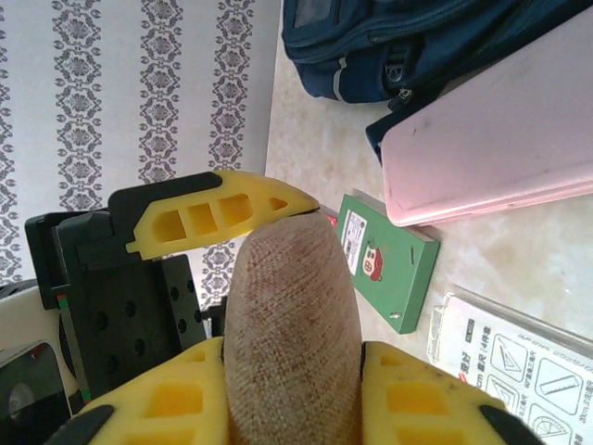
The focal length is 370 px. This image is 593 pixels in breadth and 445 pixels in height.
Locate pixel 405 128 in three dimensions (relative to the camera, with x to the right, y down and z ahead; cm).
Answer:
(9.1, -8.2, 30.3)

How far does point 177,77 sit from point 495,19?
603 millimetres

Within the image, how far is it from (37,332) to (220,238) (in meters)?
0.082

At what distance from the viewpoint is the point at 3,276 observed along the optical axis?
25.87 inches

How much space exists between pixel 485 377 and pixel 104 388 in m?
0.248

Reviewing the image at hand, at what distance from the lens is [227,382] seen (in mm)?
70

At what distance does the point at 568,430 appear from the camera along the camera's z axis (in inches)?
8.26

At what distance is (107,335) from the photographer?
132mm

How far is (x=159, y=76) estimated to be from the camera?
67.8cm

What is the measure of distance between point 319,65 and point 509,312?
32.5cm

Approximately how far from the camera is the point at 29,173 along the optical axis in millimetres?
636

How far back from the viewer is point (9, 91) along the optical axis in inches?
23.49

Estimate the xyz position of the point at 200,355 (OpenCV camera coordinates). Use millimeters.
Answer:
(-22, 30, 83)

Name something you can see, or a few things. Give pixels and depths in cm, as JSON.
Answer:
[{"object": "pink case", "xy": [500, 139], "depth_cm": 22.2}]

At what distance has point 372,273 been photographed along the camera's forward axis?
367 mm

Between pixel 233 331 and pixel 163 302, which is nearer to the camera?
pixel 233 331

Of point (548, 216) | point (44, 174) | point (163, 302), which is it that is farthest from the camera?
point (44, 174)

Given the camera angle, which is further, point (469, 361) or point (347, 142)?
point (347, 142)
